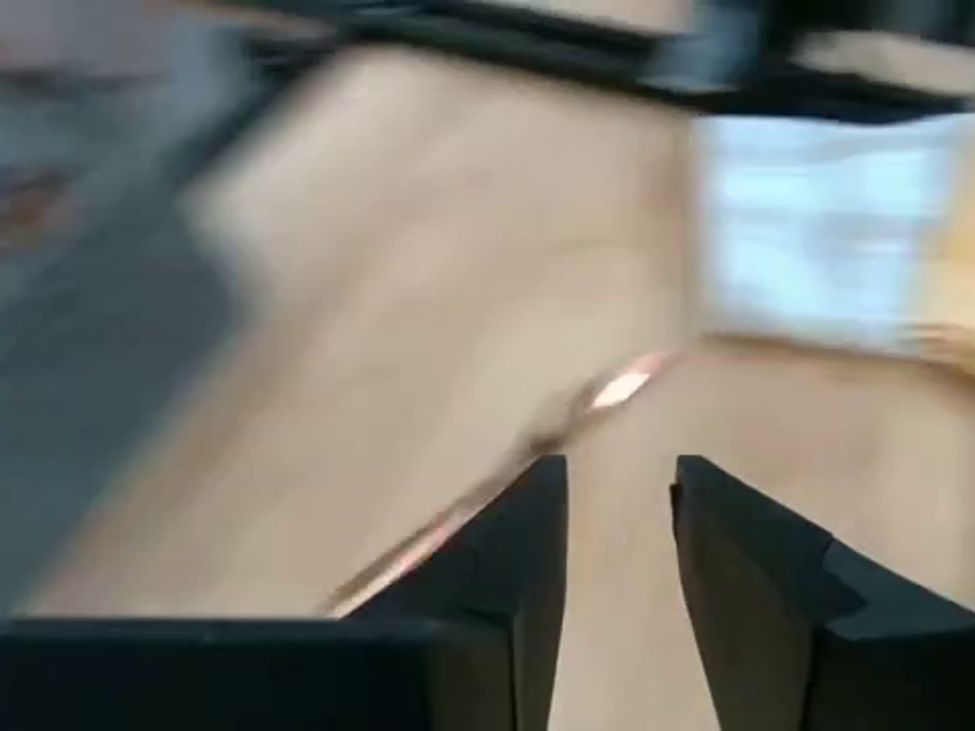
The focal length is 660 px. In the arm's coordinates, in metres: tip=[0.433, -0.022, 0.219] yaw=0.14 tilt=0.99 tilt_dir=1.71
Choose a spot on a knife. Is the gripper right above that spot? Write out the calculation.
Knife: at (557, 435)
Where the gripper would land: (591, 716)
Gap right in the image ≈ -0.016 m
Gap up in the image ≈ 0.140 m
Image right, in the arm's axes = (cos(yaw), sin(yaw)) = (cos(0.14), sin(0.14)) = (0.990, 0.140)
Image up, in the arm's axes = (-sin(yaw), cos(yaw)) = (-0.140, 0.990)
Move = gap right * image right + gap up * image up = -0.016 * (0.990, 0.140) + 0.140 * (-0.140, 0.990) = (-0.035, 0.136) m
Target = tip + move = (0.433, -0.022) + (-0.035, 0.136) = (0.398, 0.114) m
Length of the move = sqrt((-0.035)^2 + 0.136^2) = 0.140 m
Lined up (within 0.02 m)? 0.140 >= 0.02, so no
